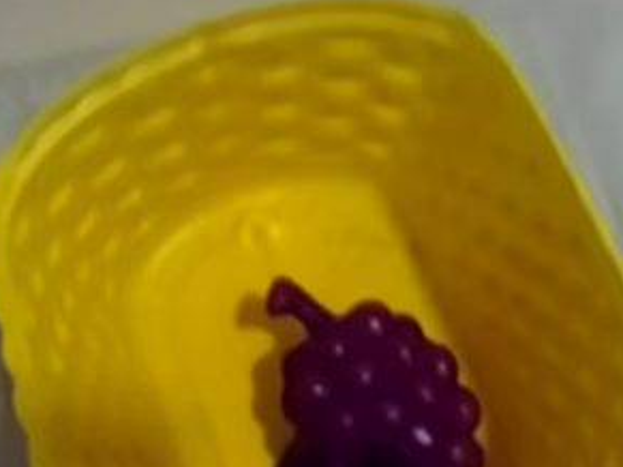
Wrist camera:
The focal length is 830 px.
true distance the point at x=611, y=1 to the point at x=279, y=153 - 22 centimetres
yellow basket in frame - Y
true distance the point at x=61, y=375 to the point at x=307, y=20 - 15 centimetres
